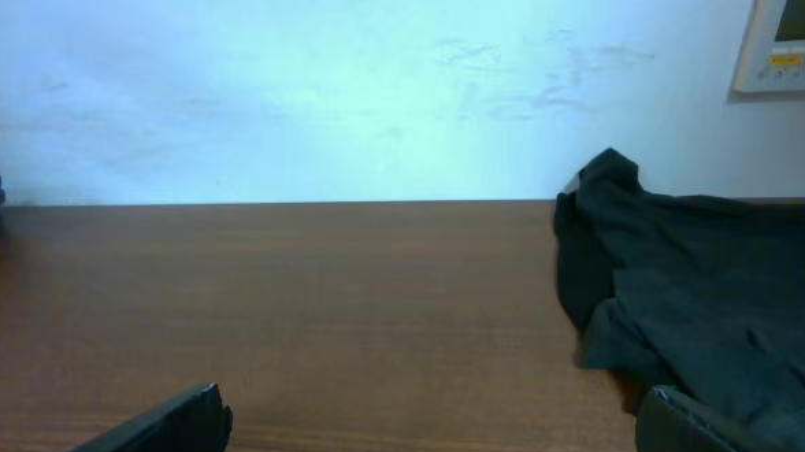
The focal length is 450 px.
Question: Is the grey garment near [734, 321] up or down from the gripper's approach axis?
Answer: down

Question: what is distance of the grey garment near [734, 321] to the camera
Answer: 328 millimeters

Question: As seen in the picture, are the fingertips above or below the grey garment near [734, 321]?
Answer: below

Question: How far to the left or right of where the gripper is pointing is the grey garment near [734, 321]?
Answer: right by 224 millimeters

